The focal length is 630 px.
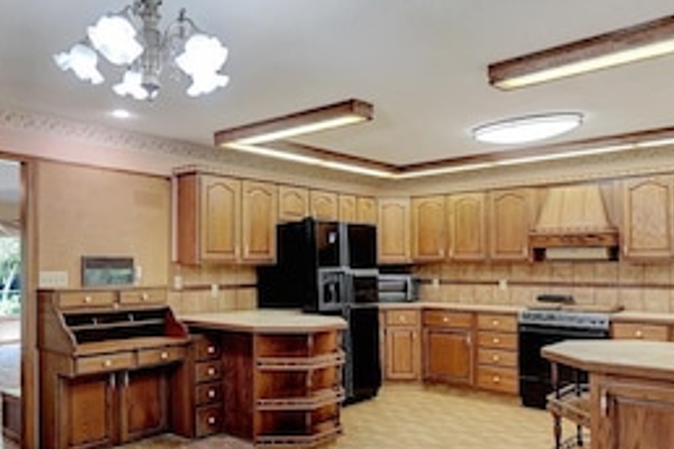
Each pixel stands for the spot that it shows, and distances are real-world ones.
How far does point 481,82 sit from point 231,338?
2.52 m

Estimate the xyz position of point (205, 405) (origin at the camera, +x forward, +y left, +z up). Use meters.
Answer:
(4.62, 1.03, -1.40)

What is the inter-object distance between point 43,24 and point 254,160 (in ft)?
10.6

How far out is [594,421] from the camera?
263 cm

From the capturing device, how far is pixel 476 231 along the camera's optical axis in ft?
22.3

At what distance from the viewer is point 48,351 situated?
418 centimetres

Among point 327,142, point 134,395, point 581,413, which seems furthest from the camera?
point 327,142

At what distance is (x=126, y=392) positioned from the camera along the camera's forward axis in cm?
439

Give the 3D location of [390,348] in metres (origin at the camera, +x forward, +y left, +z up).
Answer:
(6.68, -0.54, -1.36)

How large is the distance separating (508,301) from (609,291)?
103 cm

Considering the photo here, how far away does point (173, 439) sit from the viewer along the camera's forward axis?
450cm

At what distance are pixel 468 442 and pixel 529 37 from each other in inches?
113

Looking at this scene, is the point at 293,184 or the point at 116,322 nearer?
the point at 116,322

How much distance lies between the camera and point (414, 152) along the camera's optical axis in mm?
6168

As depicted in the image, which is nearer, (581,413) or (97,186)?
(581,413)

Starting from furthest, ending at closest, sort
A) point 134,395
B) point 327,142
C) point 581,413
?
1. point 327,142
2. point 134,395
3. point 581,413

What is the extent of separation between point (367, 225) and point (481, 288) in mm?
1612

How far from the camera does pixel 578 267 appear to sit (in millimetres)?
6384

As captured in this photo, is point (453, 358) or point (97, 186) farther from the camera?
point (453, 358)

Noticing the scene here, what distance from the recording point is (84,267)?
4.60m

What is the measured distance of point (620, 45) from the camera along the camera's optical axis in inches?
120

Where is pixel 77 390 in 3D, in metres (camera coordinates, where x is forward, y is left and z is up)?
(4.11, 1.80, -1.15)

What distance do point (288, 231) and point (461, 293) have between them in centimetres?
237
